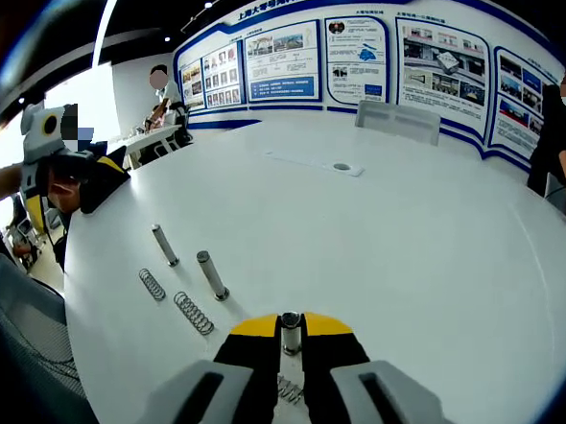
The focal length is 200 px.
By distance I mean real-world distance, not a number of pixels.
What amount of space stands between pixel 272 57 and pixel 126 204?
256.4 centimetres

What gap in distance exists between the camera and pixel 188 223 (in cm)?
29.9

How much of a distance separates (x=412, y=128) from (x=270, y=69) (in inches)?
86.00

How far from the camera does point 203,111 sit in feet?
11.160

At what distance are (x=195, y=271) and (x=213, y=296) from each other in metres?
0.046

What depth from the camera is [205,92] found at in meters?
3.097

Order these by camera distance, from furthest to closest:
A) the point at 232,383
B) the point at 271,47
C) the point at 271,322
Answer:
the point at 271,47 > the point at 271,322 > the point at 232,383

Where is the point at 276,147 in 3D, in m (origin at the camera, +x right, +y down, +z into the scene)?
(-0.020, -0.200, 0.605)

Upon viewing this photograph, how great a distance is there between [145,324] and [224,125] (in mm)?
3627

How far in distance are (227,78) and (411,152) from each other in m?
3.119

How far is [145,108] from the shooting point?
316.7 cm

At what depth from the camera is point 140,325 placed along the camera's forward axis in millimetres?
148

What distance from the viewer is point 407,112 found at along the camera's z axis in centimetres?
73.0

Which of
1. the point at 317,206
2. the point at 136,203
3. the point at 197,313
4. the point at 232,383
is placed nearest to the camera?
the point at 232,383

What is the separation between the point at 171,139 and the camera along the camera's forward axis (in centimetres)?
204.9

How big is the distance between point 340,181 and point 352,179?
2.9cm

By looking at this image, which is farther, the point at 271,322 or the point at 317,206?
the point at 317,206

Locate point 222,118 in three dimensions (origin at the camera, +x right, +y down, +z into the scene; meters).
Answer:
(-1.082, -1.648, 3.190)

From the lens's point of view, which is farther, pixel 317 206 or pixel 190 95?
pixel 190 95

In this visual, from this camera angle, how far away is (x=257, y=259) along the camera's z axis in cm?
22.7

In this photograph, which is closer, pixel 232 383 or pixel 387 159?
pixel 232 383

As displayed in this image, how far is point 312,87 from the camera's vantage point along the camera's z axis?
1.995m

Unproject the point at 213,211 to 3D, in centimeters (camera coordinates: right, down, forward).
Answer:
(-11.5, -0.1, 32.0)
